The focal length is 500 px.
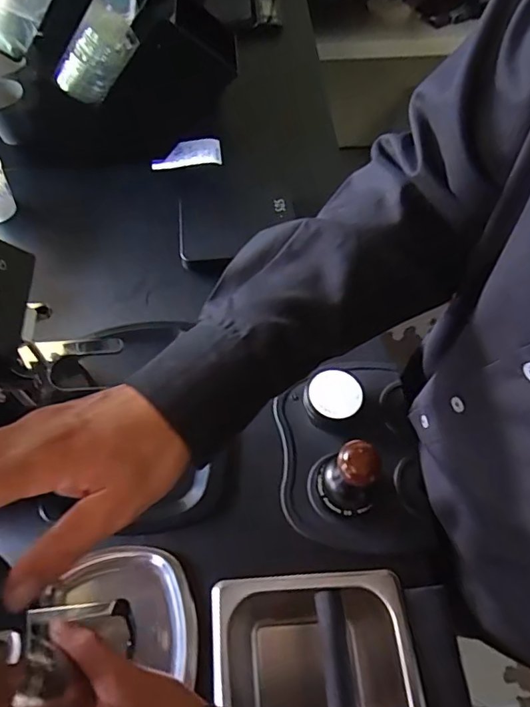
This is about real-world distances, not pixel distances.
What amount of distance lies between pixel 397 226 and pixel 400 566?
1.083 ft

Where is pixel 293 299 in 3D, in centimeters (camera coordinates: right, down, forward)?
(1.7, -3.4, 31.5)

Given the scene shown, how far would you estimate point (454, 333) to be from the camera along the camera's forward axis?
0.459 metres

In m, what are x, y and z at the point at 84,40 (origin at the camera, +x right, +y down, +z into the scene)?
(-0.222, -0.386, 0.585)

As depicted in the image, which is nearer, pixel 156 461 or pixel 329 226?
pixel 156 461

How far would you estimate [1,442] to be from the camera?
254 millimetres

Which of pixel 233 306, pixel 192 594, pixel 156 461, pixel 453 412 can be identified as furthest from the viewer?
pixel 192 594

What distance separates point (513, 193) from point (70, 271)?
0.547m

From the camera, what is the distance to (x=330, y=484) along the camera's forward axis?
0.507m

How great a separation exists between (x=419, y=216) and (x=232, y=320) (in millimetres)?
153

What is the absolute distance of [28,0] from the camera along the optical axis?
1.724 ft

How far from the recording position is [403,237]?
0.342 metres

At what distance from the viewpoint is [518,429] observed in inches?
12.50

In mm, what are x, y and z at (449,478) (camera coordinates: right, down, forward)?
(159, 107, 448)

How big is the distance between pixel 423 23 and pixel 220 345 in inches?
60.16

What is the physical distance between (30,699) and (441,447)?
0.359m

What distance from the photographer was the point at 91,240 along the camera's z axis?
715 mm

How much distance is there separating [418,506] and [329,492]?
0.093 meters

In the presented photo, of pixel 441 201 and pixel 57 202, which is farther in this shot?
pixel 57 202

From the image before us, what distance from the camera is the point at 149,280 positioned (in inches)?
26.33

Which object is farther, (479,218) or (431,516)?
(431,516)

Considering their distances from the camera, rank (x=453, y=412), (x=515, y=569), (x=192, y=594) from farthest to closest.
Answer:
(x=192, y=594) > (x=453, y=412) > (x=515, y=569)

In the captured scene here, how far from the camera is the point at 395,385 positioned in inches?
23.09
